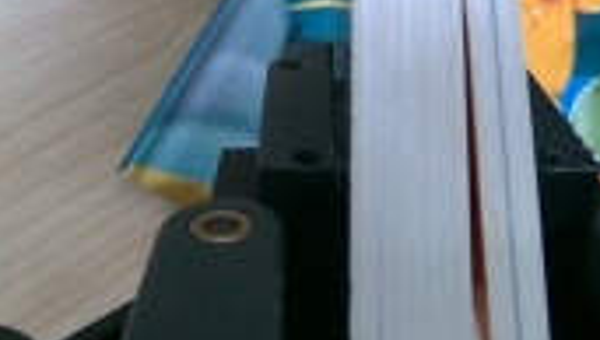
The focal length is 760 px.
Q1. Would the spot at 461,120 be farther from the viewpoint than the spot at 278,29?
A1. no

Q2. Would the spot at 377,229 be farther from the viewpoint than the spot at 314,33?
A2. no

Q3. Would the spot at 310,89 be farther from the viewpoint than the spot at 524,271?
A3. yes

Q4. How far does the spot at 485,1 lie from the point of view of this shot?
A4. approximately 8.2 centimeters

